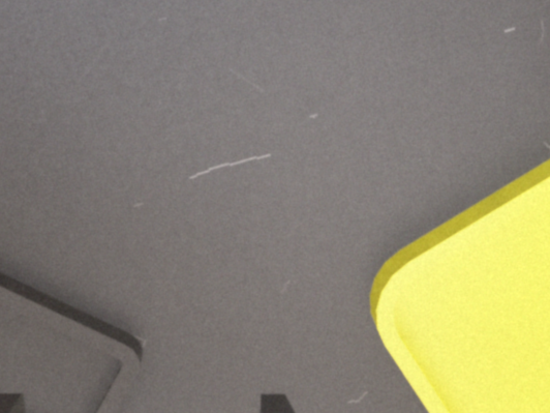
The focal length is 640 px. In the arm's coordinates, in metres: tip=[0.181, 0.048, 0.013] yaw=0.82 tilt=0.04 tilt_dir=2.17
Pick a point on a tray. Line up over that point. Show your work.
Tray: at (10, 347)
Spot straight below the gripper: (179, 258)
Error right in the picture ~ -0.071 m
Error up in the picture ~ -0.041 m
Picture right, in the arm's axes = (cos(yaw), sin(yaw)) = (cos(0.82), sin(0.82)) = (0.682, 0.731)
Picture up, in the arm's axes = (-sin(yaw), cos(yaw)) = (-0.731, 0.682)
Move = error right * picture right + error up * picture up = -0.071 * (0.682, 0.731) + (-0.041) * (-0.731, 0.682) = (-0.018, -0.080) m
New position = tip + move = (0.181, 0.048) + (-0.018, -0.080) = (0.163, -0.032) m
Distance to move = sqrt((-0.018)**2 + (-0.080)**2) = 0.082 m
Lined up before moving (within 0.02 m)? 0.082 >= 0.02, so no
